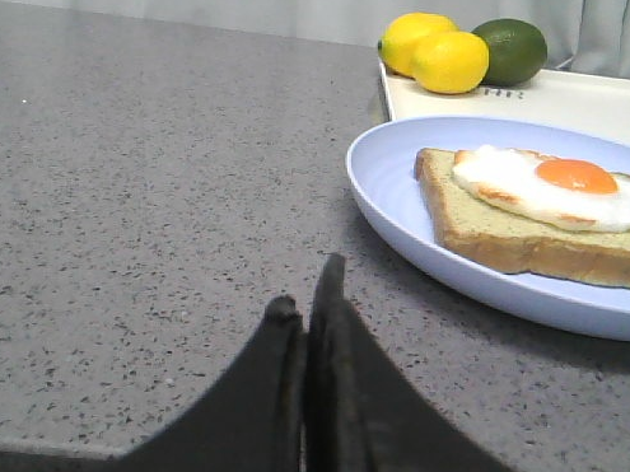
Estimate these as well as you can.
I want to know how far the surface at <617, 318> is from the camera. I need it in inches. It's 9.3 in away.
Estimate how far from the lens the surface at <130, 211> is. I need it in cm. 32.0 cm from the camera.
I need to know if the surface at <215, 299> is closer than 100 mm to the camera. No
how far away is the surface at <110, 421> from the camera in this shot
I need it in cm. Around 19.9 cm.
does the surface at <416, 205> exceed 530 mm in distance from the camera No
